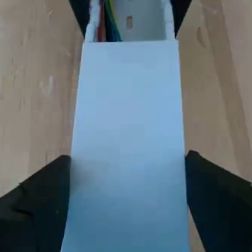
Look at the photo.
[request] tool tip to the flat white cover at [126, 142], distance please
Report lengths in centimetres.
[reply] 1.6
